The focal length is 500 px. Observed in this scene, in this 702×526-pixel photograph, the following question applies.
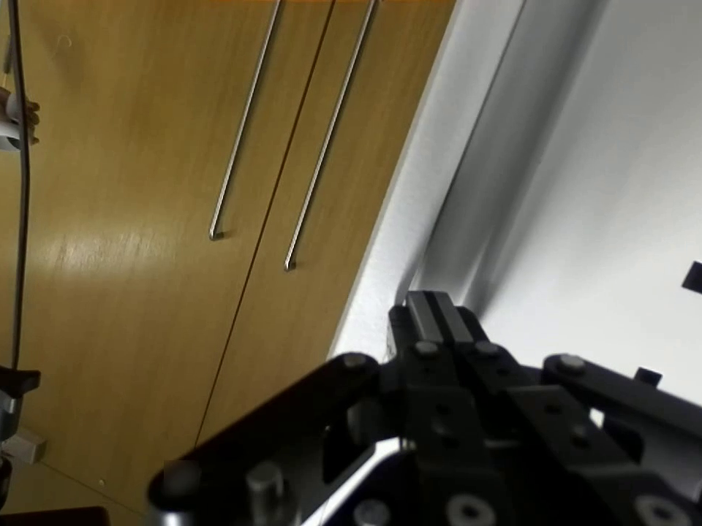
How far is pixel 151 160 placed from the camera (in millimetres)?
1261

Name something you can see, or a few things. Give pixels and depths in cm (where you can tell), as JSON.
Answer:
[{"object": "perforated cabinet door", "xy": [629, 153]}, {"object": "wooden cupboard", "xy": [161, 307], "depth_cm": 132.0}]

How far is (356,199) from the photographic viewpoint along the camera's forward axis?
1169 millimetres

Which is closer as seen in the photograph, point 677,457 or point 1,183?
point 677,457

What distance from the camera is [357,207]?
117.2 cm

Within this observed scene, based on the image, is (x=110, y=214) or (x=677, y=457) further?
(x=110, y=214)

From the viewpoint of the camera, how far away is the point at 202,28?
1179 millimetres

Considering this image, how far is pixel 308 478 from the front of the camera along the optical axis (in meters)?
0.101

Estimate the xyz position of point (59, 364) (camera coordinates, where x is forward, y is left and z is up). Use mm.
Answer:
(1425, 851, -296)

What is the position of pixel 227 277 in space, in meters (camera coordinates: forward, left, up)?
(1.266, 0.317, -0.038)

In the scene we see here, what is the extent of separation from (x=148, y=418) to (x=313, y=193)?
0.797 meters

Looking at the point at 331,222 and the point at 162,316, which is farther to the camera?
the point at 162,316

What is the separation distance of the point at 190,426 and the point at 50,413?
1.544 ft

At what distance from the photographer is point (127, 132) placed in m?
1.263

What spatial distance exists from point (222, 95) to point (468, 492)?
4.085 feet

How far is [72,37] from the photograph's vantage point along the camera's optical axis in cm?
125.7

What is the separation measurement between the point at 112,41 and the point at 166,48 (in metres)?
0.155

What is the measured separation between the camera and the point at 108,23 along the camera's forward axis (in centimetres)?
122.8
